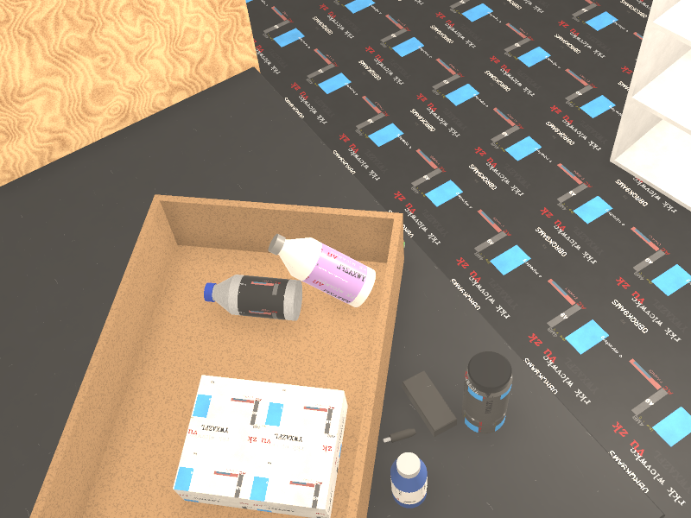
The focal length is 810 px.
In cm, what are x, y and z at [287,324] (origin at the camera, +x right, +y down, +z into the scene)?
(-9.2, 10.3, 128.1)

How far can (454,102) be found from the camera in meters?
2.486

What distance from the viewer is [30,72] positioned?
4.558 feet

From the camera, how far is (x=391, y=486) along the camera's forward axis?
1.083 metres

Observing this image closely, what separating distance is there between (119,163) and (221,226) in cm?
31.9

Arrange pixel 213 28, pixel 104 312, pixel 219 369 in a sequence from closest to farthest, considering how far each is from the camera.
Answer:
pixel 219 369 < pixel 104 312 < pixel 213 28

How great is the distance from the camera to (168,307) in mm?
1316

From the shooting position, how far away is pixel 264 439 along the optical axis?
3.592 feet

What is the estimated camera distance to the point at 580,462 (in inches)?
43.95

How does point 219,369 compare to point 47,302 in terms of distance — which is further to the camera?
point 47,302

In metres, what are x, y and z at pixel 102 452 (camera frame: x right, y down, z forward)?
(-0.348, 0.278, 1.166)

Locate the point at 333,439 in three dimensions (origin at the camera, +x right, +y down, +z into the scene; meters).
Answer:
(-0.016, 0.240, 1.087)

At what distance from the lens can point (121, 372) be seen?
1.208 metres

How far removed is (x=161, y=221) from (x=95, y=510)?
0.452m

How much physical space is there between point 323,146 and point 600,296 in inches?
35.93

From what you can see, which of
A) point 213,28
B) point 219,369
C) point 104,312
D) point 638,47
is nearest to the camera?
point 219,369

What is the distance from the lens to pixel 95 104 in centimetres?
150.5

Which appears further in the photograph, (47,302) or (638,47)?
(638,47)

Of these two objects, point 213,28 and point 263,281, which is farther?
point 213,28

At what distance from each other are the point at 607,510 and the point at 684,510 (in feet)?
2.491

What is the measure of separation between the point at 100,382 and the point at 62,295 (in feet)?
0.881

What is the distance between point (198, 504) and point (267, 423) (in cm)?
15.0

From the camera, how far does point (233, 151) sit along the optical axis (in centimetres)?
151.8
